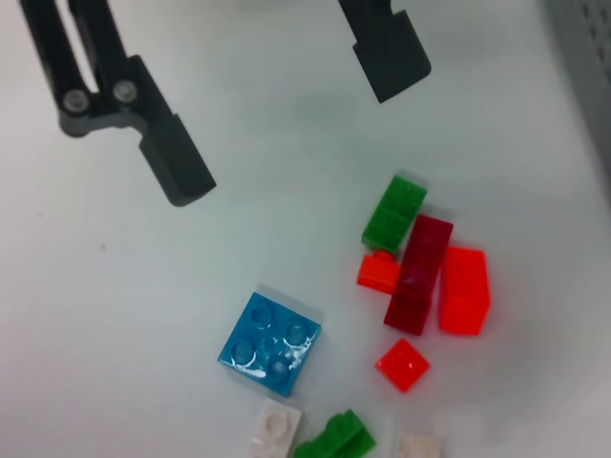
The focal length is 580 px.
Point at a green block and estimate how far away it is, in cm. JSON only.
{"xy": [402, 200], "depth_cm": 24.7}
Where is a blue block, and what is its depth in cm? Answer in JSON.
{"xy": [268, 347], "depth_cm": 23.0}
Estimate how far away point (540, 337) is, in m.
0.239
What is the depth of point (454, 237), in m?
0.253
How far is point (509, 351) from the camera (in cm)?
23.7
